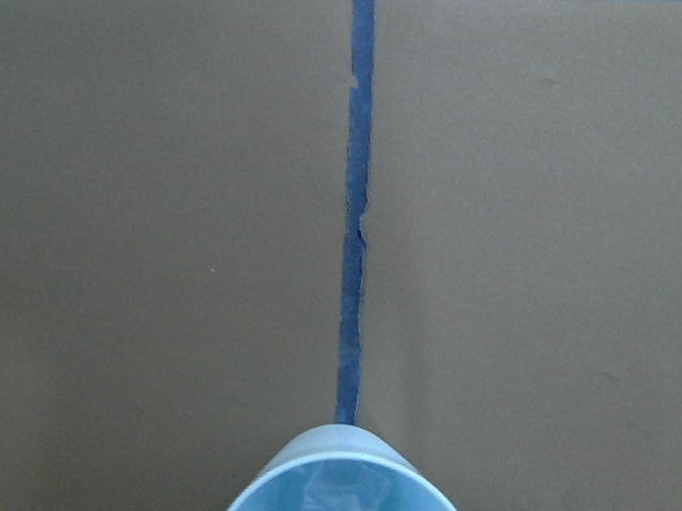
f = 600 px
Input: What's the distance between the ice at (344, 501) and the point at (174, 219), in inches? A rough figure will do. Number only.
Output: 5
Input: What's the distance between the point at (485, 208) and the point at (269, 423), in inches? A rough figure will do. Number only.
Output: 5
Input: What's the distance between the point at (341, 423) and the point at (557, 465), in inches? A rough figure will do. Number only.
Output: 4
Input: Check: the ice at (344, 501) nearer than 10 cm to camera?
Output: No.
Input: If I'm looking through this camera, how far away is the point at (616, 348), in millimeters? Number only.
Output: 251
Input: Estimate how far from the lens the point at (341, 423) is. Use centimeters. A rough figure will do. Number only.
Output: 25
